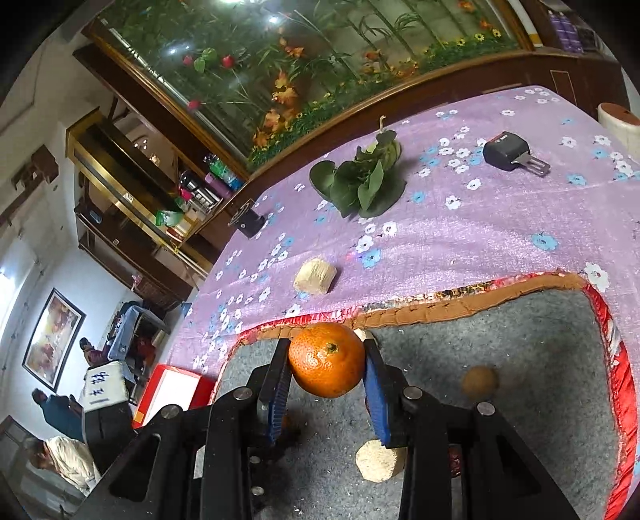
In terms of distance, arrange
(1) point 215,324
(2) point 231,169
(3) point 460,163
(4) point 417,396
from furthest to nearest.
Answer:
(2) point 231,169
(1) point 215,324
(3) point 460,163
(4) point 417,396

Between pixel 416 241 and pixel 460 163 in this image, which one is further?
pixel 460 163

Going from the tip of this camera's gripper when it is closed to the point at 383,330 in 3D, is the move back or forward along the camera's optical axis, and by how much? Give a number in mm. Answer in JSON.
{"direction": "forward", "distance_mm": 57}

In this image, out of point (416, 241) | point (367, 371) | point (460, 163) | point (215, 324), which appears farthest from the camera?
point (215, 324)

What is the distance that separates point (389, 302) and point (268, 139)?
54.67 inches

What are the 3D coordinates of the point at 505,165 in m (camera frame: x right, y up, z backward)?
(0.203, 0.131, -0.192)

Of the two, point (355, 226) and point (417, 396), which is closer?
point (417, 396)

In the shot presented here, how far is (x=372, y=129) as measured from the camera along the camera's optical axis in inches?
39.84

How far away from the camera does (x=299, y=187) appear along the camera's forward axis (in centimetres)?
56.6

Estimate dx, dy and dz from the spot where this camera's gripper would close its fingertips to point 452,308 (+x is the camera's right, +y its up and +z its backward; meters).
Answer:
(0.090, 0.020, -0.025)

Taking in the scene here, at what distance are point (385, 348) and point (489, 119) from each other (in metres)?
0.390

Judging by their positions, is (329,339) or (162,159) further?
(162,159)

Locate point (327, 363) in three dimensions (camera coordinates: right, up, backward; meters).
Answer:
(0.002, -0.032, -0.098)

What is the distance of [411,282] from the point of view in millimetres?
201

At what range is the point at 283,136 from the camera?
118.6 centimetres

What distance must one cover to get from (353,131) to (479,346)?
120.9cm

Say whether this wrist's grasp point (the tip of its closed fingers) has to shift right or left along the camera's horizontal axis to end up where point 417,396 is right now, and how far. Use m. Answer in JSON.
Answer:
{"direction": "right", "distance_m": 0.031}

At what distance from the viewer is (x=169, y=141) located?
1220mm

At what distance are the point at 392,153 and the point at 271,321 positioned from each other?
0.318 m

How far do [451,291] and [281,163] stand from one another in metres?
1.359

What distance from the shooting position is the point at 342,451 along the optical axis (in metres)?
0.148

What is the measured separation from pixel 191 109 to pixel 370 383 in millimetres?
1723

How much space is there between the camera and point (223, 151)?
1.285 meters

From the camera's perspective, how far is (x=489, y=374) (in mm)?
106

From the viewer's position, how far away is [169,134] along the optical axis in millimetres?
1211

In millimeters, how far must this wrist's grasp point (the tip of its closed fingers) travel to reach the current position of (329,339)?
29

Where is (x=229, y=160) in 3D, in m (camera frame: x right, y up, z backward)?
(-0.578, 0.781, -1.331)
